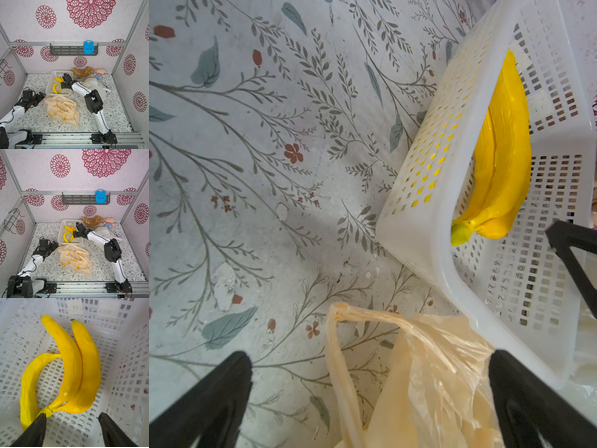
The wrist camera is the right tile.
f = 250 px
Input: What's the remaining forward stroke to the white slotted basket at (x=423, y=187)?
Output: About 0.100 meters.
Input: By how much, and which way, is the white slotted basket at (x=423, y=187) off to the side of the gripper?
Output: Approximately 0.032 meters to the right.
